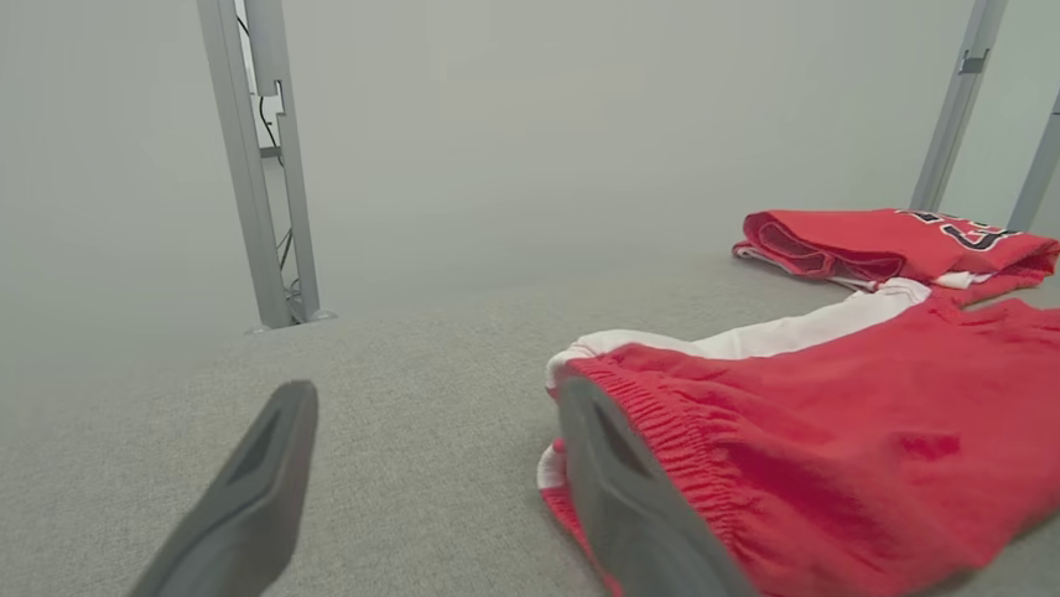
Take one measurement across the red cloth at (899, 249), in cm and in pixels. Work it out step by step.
Physical size ≈ 24.9 cm
Edge pixels: (744, 223), (1048, 275)
Size in pixels = sqrt((1048 - 744)^2 + (275 - 223)^2) = 308 px
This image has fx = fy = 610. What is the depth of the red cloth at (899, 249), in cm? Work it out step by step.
Depth = focal length * physical size / size in pixels = 610 * 24.9 / 308 = 49.3 cm
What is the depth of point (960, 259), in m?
0.45
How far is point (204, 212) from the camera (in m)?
0.64
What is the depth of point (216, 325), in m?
0.70
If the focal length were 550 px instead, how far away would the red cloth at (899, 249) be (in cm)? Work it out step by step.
Depth = focal length * physical size / size in pixels = 550 * 24.9 / 308 = 44.5 cm
